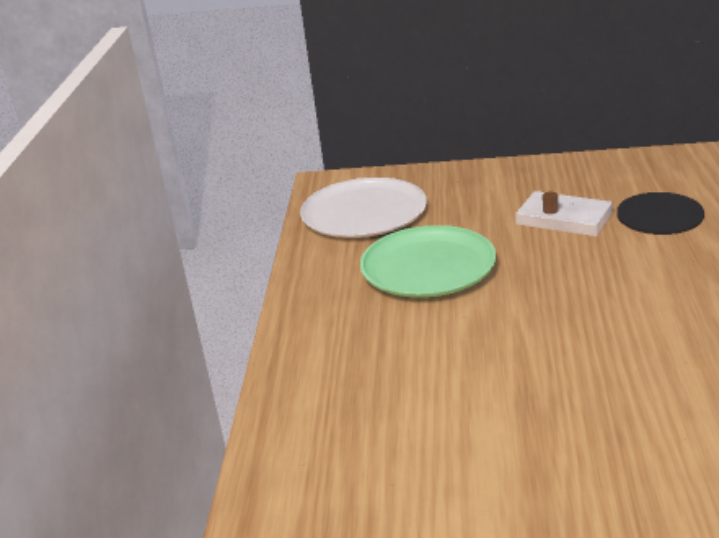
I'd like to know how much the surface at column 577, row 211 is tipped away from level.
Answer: 0 deg
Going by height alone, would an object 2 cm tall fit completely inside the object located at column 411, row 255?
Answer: no
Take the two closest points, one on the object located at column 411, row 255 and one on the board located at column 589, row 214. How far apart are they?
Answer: 6 cm
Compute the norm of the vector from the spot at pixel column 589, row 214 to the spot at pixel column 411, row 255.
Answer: 21 cm
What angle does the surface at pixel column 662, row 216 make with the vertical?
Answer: 90 deg
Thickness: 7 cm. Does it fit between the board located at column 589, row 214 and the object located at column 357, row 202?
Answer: yes
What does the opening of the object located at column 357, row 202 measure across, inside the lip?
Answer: 15 cm
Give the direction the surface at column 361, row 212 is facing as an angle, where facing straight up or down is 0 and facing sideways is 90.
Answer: 0 deg
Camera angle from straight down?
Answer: 60 deg
